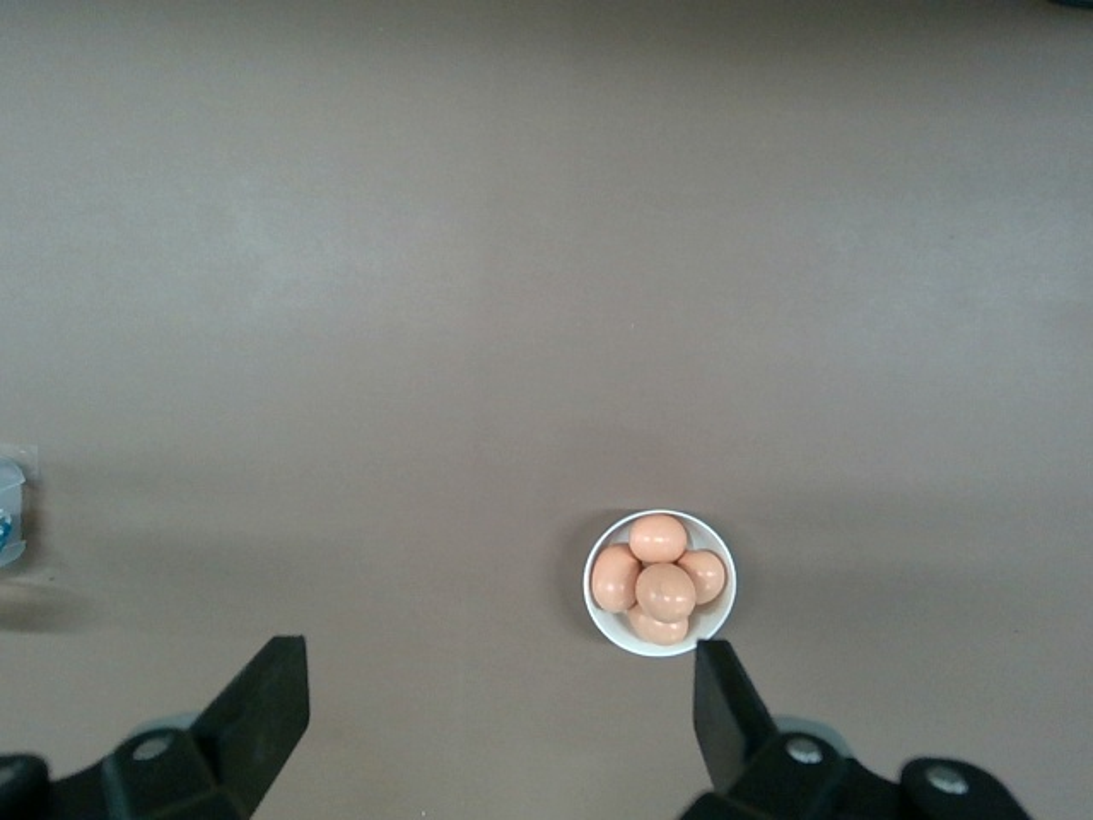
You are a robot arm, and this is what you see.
| the egg near (x=617, y=568)_width | 3 centimetres. |
| the egg near (x=617, y=568) overall length | 5 centimetres. |
| measured depth of the egg near (x=617, y=568) | 52 centimetres. |
